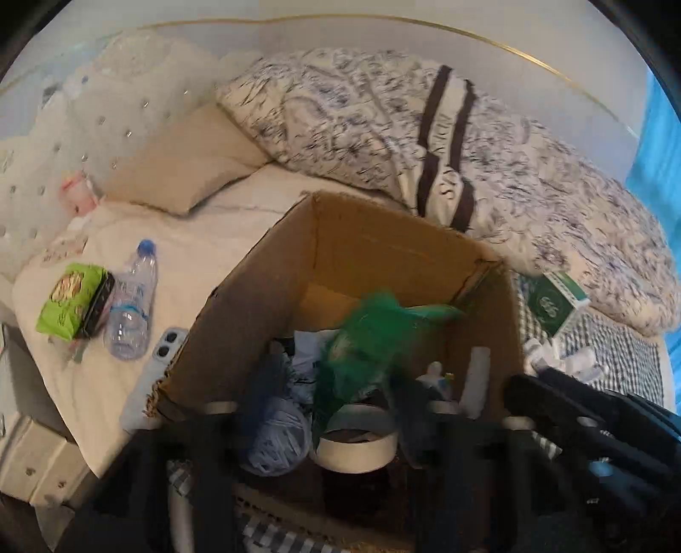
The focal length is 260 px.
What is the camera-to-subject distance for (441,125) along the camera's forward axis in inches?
22.01

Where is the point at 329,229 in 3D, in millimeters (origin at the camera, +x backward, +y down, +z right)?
(-296, -70, -2)

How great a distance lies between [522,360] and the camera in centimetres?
15.8

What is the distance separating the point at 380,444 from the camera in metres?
0.176

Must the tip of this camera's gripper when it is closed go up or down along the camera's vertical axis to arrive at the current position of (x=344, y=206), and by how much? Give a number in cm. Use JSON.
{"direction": "up", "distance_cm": 12.4}

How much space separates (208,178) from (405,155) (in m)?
0.413

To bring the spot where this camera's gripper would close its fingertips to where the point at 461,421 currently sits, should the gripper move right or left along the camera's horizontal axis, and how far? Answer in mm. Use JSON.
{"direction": "right", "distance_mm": 39}

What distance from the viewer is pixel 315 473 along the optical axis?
0.707ft

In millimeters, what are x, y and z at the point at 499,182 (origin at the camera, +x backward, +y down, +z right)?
(-523, -275, 424)

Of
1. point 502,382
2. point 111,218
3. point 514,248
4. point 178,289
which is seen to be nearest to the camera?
point 502,382

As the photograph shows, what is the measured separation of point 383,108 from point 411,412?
756 mm

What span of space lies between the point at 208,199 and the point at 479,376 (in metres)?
0.613

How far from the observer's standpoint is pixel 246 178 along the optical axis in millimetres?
620

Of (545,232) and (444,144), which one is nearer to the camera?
(545,232)

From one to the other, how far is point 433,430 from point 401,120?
750 mm

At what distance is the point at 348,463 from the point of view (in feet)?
0.561

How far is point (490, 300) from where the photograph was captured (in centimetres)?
23.7

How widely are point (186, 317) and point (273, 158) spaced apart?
52.9cm

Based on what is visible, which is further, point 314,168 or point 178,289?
point 314,168

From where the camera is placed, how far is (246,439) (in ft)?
0.226

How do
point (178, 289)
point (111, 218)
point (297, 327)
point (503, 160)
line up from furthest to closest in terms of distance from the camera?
point (503, 160) → point (111, 218) → point (178, 289) → point (297, 327)

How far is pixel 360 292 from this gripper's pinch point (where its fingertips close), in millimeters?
225

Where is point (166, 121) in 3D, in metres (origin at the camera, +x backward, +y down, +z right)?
(-0.671, -0.624, -0.605)

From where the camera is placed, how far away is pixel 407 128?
595 mm

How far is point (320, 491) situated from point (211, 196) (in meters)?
0.611

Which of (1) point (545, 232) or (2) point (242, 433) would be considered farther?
(1) point (545, 232)

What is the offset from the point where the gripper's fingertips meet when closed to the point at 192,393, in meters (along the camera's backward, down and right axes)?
(-0.016, 0.033, -0.091)
